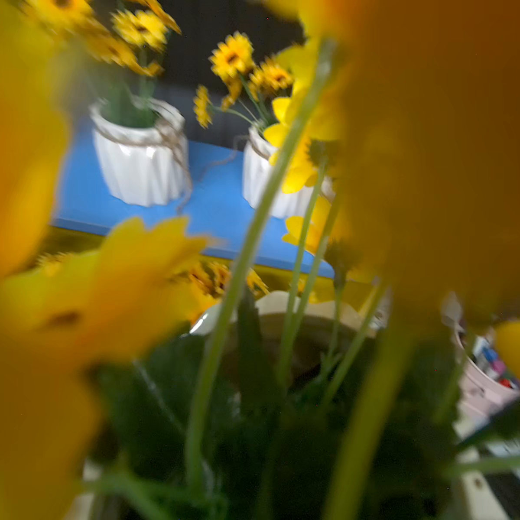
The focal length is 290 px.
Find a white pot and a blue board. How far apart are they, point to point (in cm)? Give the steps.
White pot: at (143, 156), depth ≈ 30.2 cm
Blue board: at (88, 212), depth ≈ 31.4 cm
Offset in the image plane ≈ 8.3 cm
Depth offset = 31.4 − 30.2 = 1.2 cm
Straight-line distance = √(offset in the image plane² + depth offset²) = √(8.3² + 1.2²) = 8.4 cm
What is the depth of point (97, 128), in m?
0.299
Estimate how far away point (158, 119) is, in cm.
31.0
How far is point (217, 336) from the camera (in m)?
0.079
